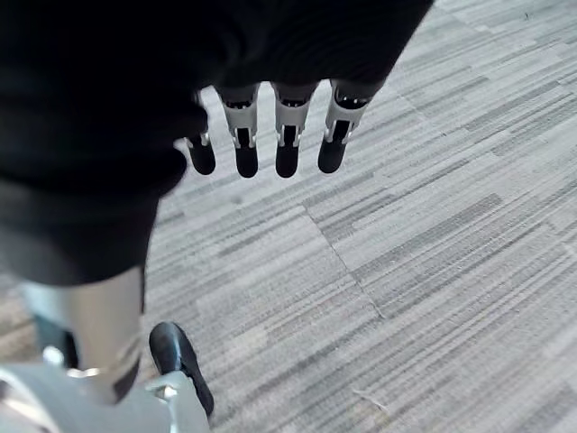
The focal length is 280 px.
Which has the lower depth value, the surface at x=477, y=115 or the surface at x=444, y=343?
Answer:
the surface at x=444, y=343
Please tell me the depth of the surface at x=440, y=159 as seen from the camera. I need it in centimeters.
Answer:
about 70.8 centimeters
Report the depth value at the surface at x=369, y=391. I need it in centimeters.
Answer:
about 49.0 centimeters
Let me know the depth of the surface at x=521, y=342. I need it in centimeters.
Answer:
about 51.3 centimeters
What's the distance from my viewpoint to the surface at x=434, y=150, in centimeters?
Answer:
about 72.1 centimeters
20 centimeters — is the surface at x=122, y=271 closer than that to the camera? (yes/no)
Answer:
yes
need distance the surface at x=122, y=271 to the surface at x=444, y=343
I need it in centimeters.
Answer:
about 58.6 centimeters
